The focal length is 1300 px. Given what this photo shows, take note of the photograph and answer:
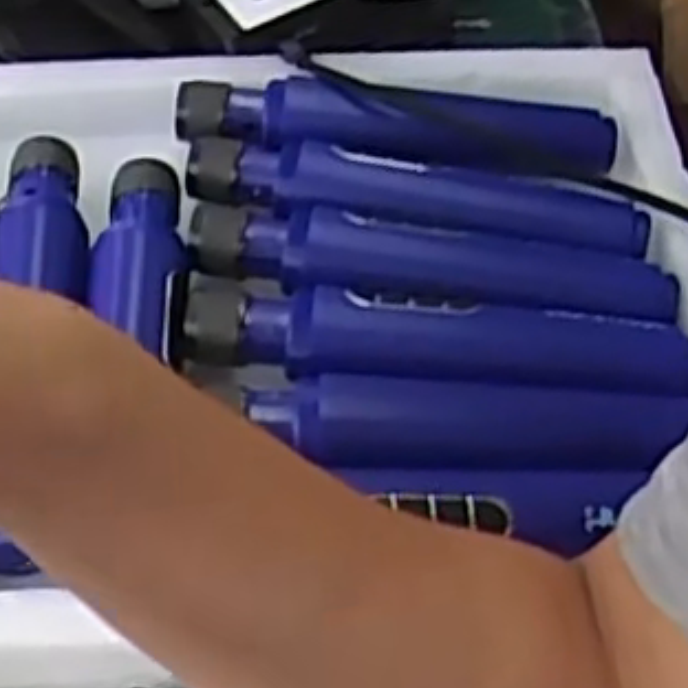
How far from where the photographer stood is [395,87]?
0.578m

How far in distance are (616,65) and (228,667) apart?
387 millimetres

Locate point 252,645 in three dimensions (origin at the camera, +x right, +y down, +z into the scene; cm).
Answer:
(-2.1, 6.7, 29.5)

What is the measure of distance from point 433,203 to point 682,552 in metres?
0.223

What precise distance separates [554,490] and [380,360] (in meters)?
0.081

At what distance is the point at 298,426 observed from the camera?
456mm

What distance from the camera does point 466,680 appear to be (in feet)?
1.051

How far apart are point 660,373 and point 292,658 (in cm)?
23.5

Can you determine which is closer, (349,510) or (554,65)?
(349,510)

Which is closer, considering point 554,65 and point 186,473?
point 186,473

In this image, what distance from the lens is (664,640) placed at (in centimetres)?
35.3

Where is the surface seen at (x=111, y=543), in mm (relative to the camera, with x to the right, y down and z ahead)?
(-47, 40, 266)

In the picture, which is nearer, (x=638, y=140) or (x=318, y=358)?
(x=318, y=358)

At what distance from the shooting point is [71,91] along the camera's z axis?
571 millimetres

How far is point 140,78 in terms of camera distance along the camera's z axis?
57.7cm

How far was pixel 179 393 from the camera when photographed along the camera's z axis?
26.7cm

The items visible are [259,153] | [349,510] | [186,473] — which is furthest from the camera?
[259,153]

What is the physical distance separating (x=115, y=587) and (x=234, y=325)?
219 mm

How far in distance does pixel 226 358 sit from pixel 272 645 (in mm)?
206

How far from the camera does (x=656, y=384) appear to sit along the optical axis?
0.481 m

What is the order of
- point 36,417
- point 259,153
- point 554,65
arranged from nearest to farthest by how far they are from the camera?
1. point 36,417
2. point 259,153
3. point 554,65

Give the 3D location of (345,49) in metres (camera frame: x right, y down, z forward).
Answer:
(0.001, -0.135, 0.592)

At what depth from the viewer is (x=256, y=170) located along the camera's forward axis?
53.9 centimetres
